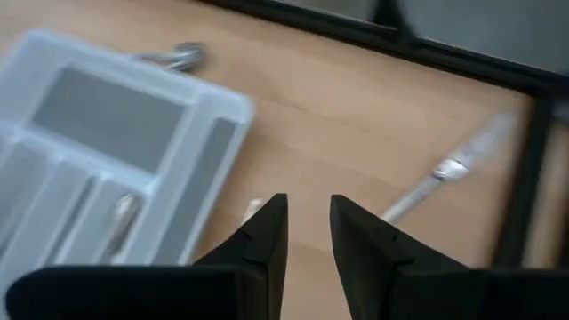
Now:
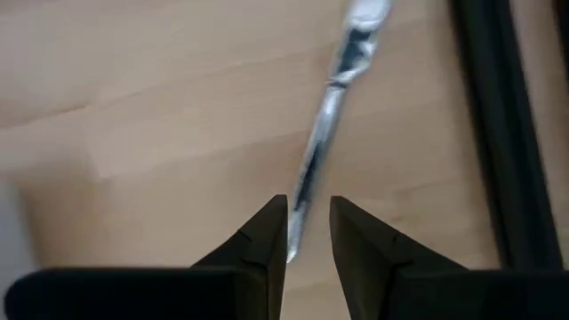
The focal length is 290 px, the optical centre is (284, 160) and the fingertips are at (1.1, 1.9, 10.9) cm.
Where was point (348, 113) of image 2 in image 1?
[434, 196]
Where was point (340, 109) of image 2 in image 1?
[431, 192]
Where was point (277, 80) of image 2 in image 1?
[406, 156]
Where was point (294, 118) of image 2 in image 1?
[404, 181]
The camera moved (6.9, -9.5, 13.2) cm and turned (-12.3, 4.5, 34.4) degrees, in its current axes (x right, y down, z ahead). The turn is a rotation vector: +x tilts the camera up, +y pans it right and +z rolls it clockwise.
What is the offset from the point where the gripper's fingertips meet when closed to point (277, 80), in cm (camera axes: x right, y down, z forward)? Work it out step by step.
In image 1: (406, 156)
Lens distortion: small
Corrected for the turn = (406, 156) rotated by (12.3, -4.5, -34.4) degrees = (344, 33)
Parallax in x = 344 - 277 = 67 px
Pixels from centre = 344 - 284 = 60 px
Depth = (focal length * move right - pixels from centre * move ahead) / parallax = (290 * 6.9 - 60 * 13.2) / 67 = (2001 - 792) / 67 = 1209 / 67 = 18.0 cm
Right of the camera = (x - centre x) * depth / focal length = (277 - 284) * 18.0 / 290 = -0.4 cm
Down from the camera = (y - centre y) * depth / focal length = (80 - 160) * 18.0 / 290 = -5.0 cm
From the fingertips = (right, down, depth) - fingertips = (-0.4, -5.0, 18.0) - (1.1, 1.9, 10.9) = (-1.5, -6.9, 7.1) cm
Is that point where the fingertips would close? no
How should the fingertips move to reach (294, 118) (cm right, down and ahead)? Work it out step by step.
In image 1: (404, 181)
Lens distortion: small
Corrected for the turn = (404, 181) rotated by (12.3, -4.5, -34.4) degrees = (355, 57)
Parallax in x = 355 - 294 = 61 px
Pixels from centre = 355 - 284 = 71 px
Depth = (focal length * move right - pixels from centre * move ahead) / parallax = (290 * 6.9 - 71 * 13.2) / 61 = (2001 - 937.2) / 61 = 1063.8 / 61 = 17.4 cm
Right of the camera = (x - centre x) * depth / focal length = (294 - 284) * 17.4 / 290 = 0.6 cm
Down from the camera = (y - centre y) * depth / focal length = (118 - 160) * 17.4 / 290 = -2.5 cm
From the fingertips = (right, down, depth) - fingertips = (0.6, -2.5, 17.4) - (1.1, 1.9, 10.9) = (-0.5, -4.4, 6.5) cm
Is that point where the fingertips would close? no
